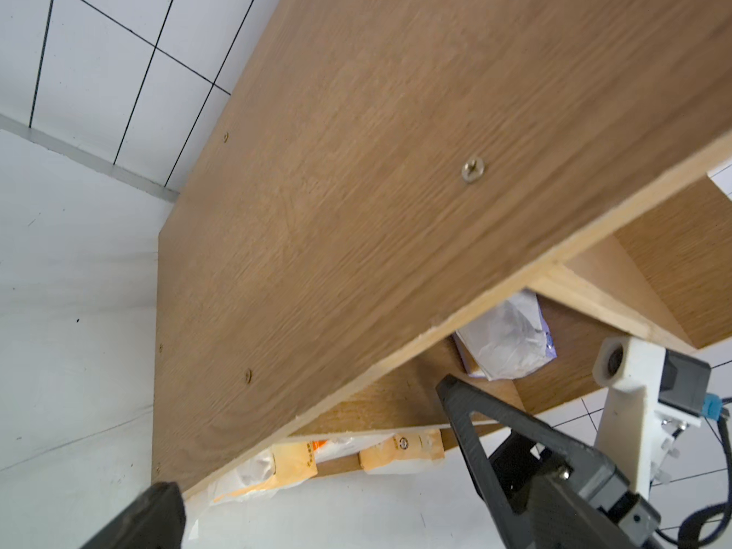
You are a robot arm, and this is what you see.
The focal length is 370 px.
Of the two, the spot at 108,401 and the spot at 603,544, the one nearest the camera is the spot at 603,544.
Of the two, the spot at 344,9 and the spot at 362,188, the one nearest the camera is the spot at 362,188.
Of the two, the spot at 625,353 and the spot at 141,70, the one nearest the camera is the spot at 625,353.
The distance between the lens and the spot at 47,278 is 29.9 centimetres.
Between the spot at 47,278 and the spot at 141,70, the distance is 21.0 centimetres.
The estimated distance from the spot at 362,188 to the spot at 344,9 is 11.8 centimetres.
